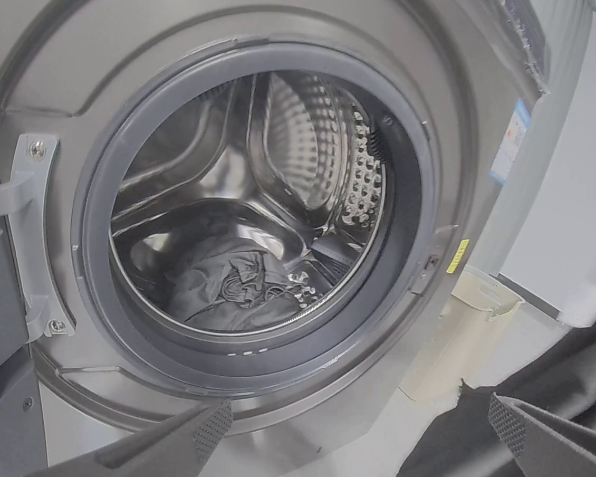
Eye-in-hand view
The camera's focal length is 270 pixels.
Checking the point at (409, 409) against the point at (335, 392), the one with less depth is the point at (335, 392).
A straight line from the point at (574, 237) to the point at (421, 403) would be 205 cm long.
Along the camera's viewing axis, the point at (323, 209) is 61 cm out.
Relative to the camera, the point at (574, 237) is deeper than the point at (491, 305) by 69 cm.
From the lens, the point at (421, 403) is about 67 cm away.
